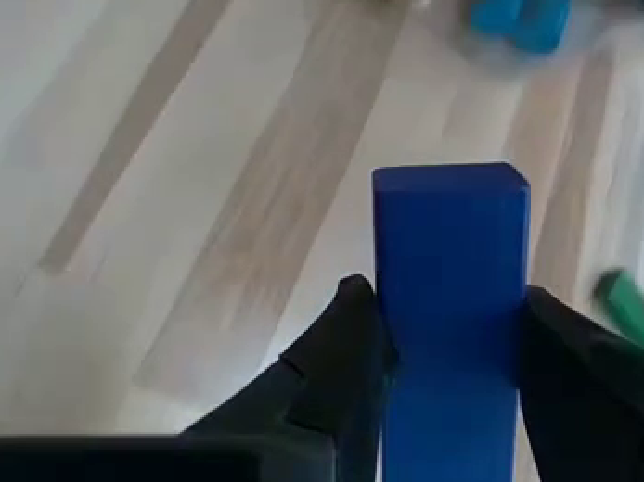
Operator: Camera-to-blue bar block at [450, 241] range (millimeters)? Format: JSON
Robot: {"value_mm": 91}
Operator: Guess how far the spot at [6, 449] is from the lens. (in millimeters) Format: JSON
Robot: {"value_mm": 39}
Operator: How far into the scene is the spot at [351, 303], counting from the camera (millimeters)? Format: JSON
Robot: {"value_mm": 98}
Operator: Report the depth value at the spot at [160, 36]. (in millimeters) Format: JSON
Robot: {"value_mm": 282}
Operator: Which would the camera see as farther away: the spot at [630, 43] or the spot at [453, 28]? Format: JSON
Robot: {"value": "spot at [630, 43]"}
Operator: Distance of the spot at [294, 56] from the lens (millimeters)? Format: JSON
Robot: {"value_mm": 309}
